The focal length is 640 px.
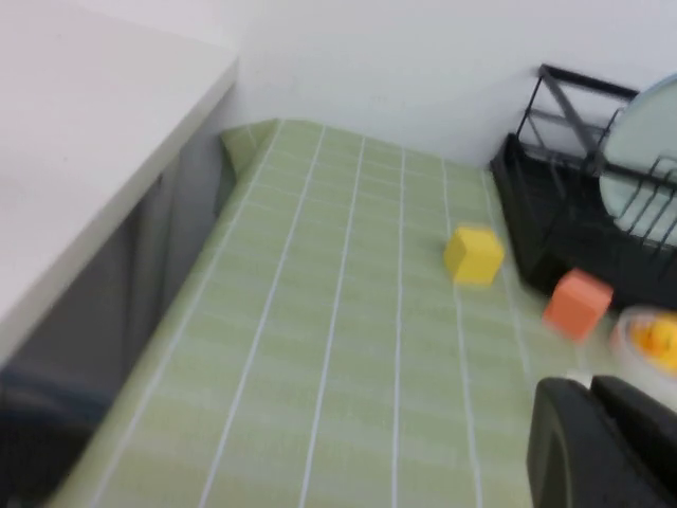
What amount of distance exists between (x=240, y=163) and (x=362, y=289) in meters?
0.360

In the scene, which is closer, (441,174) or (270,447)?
(270,447)

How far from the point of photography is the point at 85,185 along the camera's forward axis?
0.481 metres

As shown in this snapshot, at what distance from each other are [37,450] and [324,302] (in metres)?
1.014

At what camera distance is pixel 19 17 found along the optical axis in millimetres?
745

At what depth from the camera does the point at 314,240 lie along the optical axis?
22.56 inches

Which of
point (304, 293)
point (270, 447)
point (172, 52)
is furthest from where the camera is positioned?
point (172, 52)

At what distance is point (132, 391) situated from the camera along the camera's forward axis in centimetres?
38.4

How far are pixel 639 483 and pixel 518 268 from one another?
0.558 meters

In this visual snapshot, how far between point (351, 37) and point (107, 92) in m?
0.298

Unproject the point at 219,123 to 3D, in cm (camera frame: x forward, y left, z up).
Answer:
(85.0, 15.4, 18.7)

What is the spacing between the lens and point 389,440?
1.295ft

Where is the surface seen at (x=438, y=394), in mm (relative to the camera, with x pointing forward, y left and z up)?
(442, -71, -90)

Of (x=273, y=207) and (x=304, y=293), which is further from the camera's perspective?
(x=273, y=207)

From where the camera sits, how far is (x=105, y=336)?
107.7cm

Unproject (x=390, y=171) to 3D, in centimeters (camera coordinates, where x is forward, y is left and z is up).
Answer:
(74.2, -6.5, 10.7)

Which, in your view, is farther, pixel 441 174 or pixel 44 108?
pixel 441 174

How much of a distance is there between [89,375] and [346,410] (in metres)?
0.870

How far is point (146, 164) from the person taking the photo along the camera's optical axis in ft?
1.771

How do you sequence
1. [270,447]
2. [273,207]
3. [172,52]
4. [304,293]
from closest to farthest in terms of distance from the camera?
1. [270,447]
2. [304,293]
3. [273,207]
4. [172,52]

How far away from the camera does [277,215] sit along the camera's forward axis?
0.598 metres

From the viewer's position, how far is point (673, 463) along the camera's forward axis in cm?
8.5

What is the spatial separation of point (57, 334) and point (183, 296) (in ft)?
2.391
